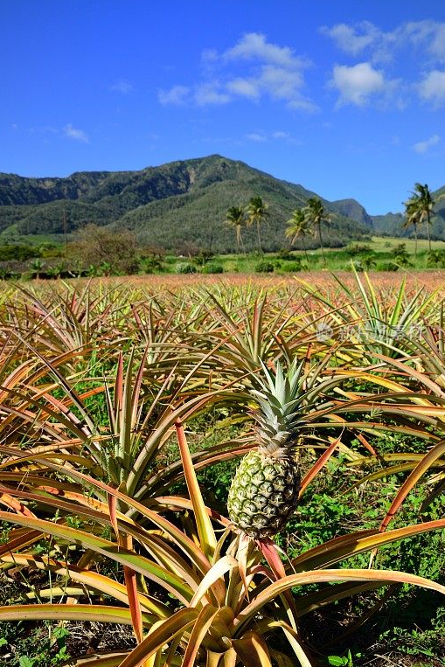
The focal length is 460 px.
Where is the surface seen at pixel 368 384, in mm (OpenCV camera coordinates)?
(1043, 362, 3317)

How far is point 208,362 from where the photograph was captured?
121 inches

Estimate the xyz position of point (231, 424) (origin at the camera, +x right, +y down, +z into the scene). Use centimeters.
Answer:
(5, 57, 290)

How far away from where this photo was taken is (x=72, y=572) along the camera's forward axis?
4.68ft

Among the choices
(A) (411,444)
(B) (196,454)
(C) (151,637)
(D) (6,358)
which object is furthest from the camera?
(A) (411,444)

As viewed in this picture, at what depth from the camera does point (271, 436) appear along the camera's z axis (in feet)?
3.69

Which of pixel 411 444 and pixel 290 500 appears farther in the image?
pixel 411 444

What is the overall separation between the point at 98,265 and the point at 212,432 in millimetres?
30742

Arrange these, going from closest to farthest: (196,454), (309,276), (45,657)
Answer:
(45,657)
(196,454)
(309,276)

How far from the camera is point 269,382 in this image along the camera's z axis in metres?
1.18

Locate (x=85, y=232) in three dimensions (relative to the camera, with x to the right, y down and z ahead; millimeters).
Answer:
(-10754, -7877, 36260)

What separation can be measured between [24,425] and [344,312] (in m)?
2.64

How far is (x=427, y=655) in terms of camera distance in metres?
1.43

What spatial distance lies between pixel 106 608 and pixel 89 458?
72 centimetres

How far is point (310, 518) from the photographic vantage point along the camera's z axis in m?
2.14

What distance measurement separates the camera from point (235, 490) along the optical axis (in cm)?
108

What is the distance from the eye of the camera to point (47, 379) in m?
3.72

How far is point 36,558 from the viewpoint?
1597 mm

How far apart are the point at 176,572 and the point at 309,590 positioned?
65 centimetres

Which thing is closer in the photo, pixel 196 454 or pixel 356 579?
pixel 356 579

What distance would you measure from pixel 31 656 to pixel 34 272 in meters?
20.5

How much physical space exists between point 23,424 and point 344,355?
2.18m

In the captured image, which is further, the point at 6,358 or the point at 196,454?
the point at 6,358
